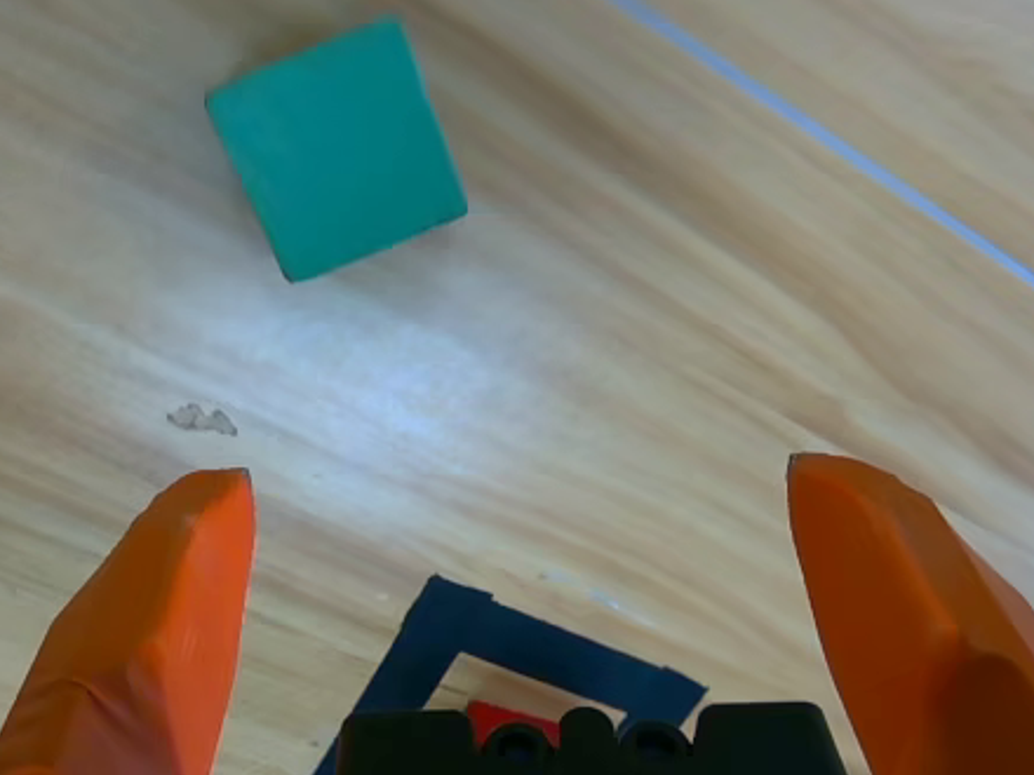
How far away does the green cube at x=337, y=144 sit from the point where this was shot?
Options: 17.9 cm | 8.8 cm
17.9 cm
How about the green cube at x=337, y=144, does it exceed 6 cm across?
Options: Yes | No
No
